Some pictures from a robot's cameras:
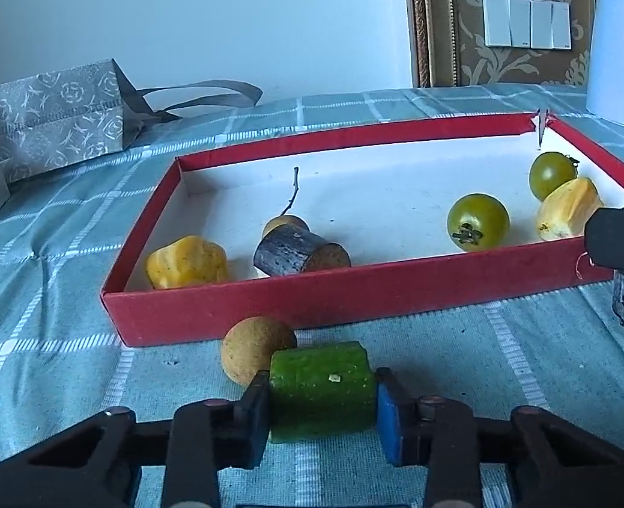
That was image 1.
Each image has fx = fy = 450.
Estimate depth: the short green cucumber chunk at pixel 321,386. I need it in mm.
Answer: 129 millimeters
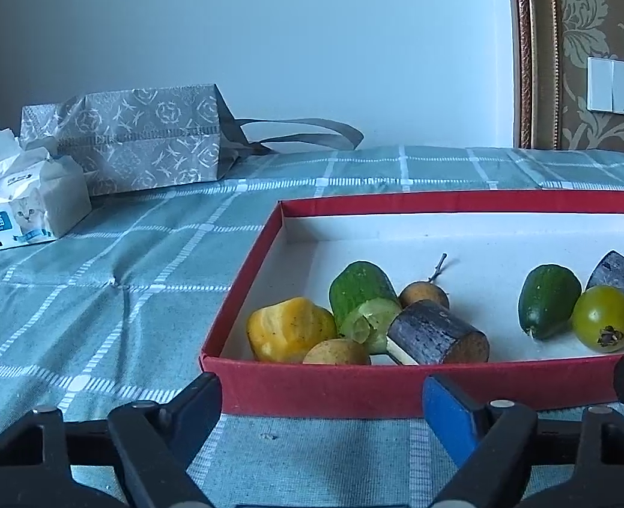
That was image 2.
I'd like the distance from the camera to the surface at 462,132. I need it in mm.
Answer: 721 millimeters
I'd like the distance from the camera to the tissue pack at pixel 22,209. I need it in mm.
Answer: 403 millimeters
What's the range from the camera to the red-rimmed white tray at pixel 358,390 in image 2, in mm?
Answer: 172 millimeters
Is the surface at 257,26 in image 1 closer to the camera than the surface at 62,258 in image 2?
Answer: no
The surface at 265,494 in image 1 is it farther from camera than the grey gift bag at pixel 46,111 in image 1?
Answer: no
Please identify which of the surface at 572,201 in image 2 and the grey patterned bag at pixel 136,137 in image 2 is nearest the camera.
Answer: the surface at 572,201 in image 2
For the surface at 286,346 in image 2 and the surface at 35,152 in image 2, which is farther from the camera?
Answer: the surface at 35,152 in image 2
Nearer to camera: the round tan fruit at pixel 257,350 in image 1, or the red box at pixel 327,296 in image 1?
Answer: the round tan fruit
